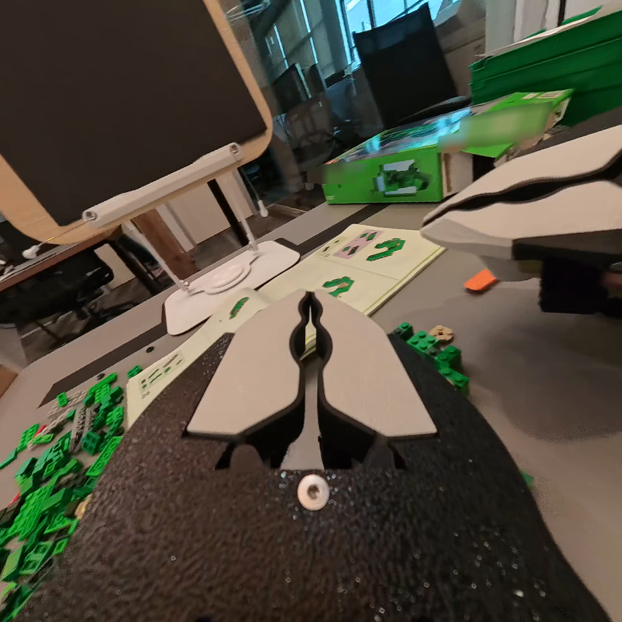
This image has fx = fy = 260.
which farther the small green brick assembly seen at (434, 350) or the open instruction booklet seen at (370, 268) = the open instruction booklet
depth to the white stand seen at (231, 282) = 42 cm
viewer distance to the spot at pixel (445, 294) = 24 cm
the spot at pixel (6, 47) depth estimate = 27 cm
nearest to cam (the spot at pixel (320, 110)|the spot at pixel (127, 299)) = the spot at pixel (127, 299)
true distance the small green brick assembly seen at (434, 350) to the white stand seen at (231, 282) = 33 cm
